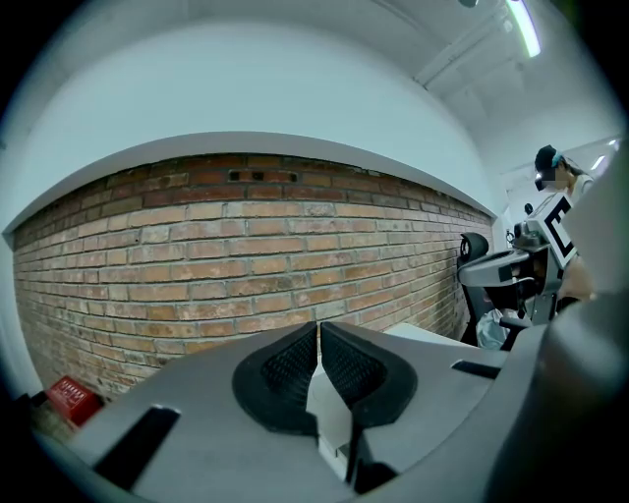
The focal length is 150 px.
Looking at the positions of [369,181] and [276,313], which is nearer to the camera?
[276,313]

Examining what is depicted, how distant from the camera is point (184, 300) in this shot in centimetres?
33.0

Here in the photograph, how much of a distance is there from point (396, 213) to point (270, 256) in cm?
56.1

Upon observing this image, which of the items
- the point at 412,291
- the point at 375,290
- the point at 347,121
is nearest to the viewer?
the point at 347,121

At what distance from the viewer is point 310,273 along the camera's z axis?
461 mm

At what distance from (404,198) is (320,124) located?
20.32 inches

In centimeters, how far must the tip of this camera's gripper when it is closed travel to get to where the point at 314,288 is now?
35.8

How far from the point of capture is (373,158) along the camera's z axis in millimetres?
449

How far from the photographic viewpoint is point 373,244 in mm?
553

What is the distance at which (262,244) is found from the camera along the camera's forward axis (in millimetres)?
420

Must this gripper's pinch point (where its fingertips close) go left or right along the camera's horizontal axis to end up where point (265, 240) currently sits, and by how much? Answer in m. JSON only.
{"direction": "left", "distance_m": 0.154}

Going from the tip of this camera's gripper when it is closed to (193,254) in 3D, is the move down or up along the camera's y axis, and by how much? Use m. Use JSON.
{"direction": "up", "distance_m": 0.042}

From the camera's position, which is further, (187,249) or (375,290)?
(375,290)

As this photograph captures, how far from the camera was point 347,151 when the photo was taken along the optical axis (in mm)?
416

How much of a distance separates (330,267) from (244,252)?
274 mm

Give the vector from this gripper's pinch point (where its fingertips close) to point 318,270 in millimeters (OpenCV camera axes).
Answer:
(3, 10, 361)

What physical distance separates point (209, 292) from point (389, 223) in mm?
698

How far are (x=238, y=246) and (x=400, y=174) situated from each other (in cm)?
68.8

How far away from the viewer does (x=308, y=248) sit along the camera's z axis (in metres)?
0.466

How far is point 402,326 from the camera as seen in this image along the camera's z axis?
1.791ft

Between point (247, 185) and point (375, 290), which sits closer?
point (247, 185)

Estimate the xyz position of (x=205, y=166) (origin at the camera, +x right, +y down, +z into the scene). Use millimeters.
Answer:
(-348, -270, 370)

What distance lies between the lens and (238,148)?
1.141 feet

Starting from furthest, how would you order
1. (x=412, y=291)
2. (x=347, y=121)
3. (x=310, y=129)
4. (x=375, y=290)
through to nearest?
(x=412, y=291) → (x=375, y=290) → (x=347, y=121) → (x=310, y=129)

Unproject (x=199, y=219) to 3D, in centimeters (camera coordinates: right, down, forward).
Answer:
(-33.9, -9.2, 36.2)

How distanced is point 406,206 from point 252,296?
2.463 ft

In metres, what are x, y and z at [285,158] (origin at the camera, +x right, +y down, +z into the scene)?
(-0.104, -0.321, 0.460)
